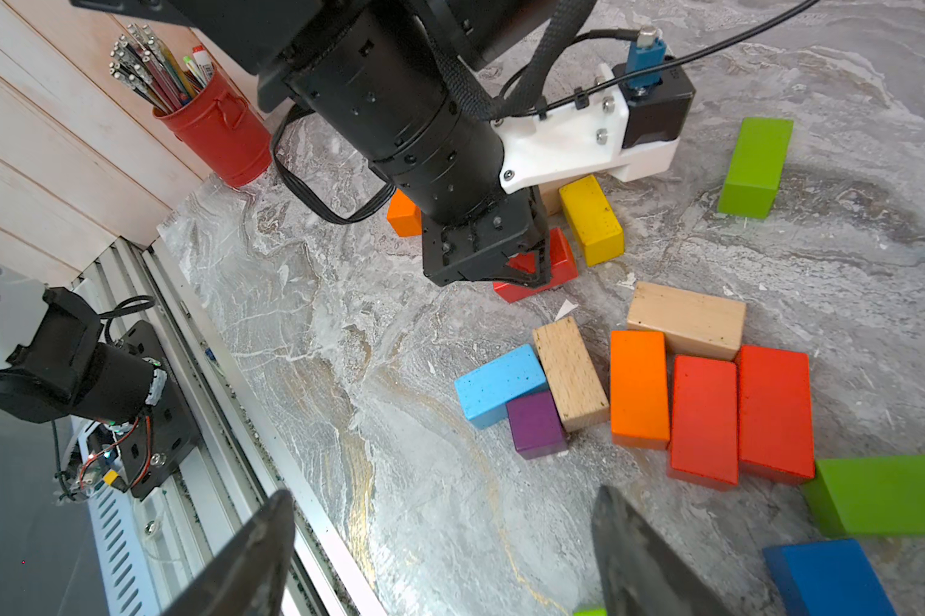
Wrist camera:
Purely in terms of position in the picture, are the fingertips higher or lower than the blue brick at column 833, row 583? Higher
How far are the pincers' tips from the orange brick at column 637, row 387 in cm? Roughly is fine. 18cm
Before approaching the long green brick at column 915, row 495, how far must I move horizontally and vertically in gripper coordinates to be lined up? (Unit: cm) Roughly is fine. Right by 20cm, down by 7cm
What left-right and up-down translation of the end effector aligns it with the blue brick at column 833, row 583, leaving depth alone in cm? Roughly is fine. Right by 16cm, down by 10cm
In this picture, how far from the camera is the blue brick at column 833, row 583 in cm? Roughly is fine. 17cm
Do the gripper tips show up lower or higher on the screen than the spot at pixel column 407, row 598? Higher
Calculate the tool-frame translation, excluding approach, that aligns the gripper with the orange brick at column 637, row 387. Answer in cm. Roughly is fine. Right by 11cm, down by 7cm
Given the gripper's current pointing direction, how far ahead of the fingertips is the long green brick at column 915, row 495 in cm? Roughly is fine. 6cm
